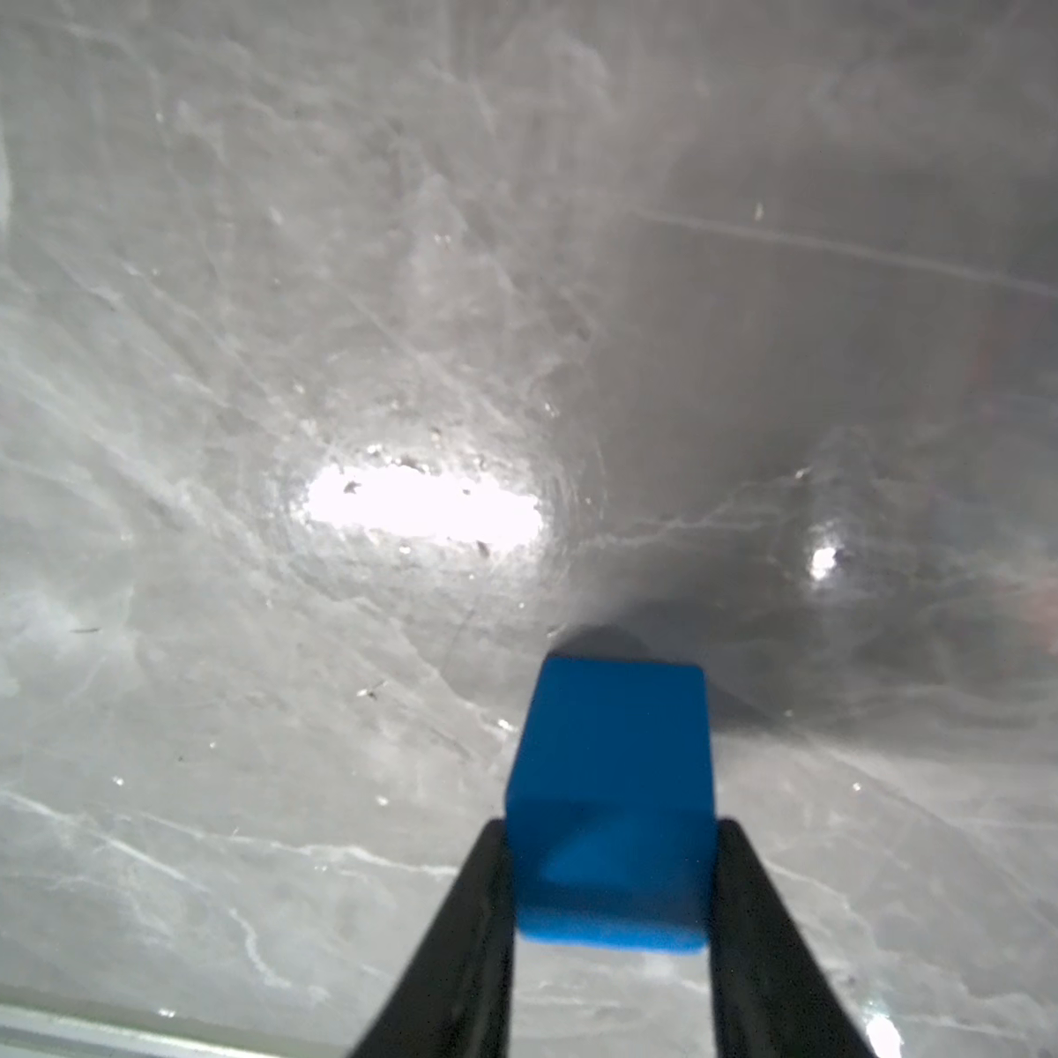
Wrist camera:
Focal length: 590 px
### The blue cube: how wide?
2.9 centimeters

